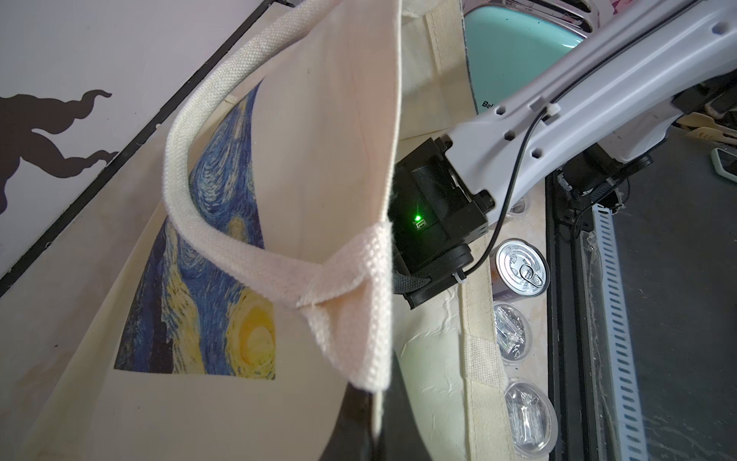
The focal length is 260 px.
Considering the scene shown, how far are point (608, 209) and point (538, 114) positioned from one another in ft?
1.612

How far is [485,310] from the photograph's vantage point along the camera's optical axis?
28.0 cm

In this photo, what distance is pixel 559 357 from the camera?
370mm

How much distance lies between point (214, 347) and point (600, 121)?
30.8cm

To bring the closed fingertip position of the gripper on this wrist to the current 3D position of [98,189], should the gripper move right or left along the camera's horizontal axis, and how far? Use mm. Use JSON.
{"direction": "left", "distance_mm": 426}

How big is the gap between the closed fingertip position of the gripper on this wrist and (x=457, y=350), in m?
0.211

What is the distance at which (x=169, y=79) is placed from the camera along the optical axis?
49.0 cm

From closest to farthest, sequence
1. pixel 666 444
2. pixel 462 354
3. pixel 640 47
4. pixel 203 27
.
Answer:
pixel 640 47 < pixel 462 354 < pixel 666 444 < pixel 203 27

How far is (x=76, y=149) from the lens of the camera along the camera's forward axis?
38.2cm

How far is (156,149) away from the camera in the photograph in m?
0.426

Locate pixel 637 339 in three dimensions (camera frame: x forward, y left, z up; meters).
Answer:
(0.393, -0.408, -0.169)

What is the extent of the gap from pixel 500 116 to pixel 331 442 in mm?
185

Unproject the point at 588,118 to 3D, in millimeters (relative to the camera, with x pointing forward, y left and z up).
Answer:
(156, -132, 58)

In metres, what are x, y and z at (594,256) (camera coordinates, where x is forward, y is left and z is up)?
(0.446, -0.388, -0.057)

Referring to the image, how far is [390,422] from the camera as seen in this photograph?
6.3 cm

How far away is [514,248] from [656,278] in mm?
322

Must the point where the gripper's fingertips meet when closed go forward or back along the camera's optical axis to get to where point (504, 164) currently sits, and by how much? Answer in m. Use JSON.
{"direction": "forward", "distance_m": 0.070}

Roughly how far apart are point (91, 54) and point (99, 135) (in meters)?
0.106

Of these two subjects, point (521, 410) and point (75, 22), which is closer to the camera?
point (521, 410)

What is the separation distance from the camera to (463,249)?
0.170m

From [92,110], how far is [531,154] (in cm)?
58.6

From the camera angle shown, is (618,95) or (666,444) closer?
(618,95)

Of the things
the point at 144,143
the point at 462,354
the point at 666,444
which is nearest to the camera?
the point at 462,354

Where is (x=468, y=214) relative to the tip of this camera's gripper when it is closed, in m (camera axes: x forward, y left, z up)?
(0.070, -0.063, 0.055)

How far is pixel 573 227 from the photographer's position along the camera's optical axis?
1.529 ft

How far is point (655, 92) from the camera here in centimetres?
15.0

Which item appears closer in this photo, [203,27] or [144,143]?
[144,143]
